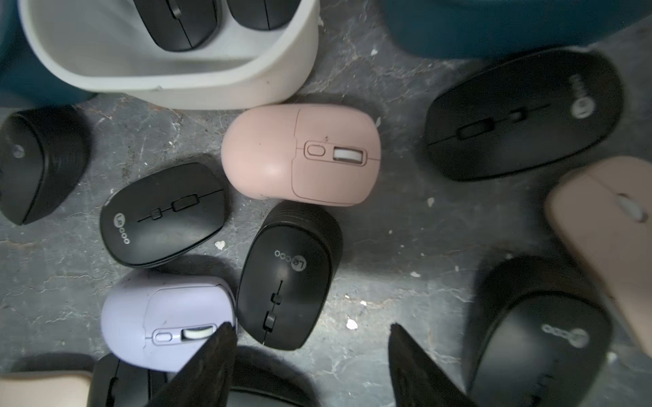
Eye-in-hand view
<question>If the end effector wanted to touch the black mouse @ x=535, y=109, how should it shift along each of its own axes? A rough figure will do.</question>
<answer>The three-part move needed to put the fingertips on the black mouse @ x=535, y=109 is 11 centimeters right, 8 centimeters up and 6 centimeters forward.</answer>
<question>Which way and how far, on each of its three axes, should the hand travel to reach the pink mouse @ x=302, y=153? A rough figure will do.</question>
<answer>The move that takes the tool tip to the pink mouse @ x=302, y=153, in its own frame, is 1 centimeter left, 5 centimeters up and 7 centimeters forward.</answer>
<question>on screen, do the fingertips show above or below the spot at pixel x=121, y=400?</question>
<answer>The fingertips appear above the spot at pixel x=121, y=400 in the image.</answer>
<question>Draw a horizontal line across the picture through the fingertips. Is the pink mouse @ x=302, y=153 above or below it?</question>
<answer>In the picture, the pink mouse @ x=302, y=153 is above the fingertips.</answer>
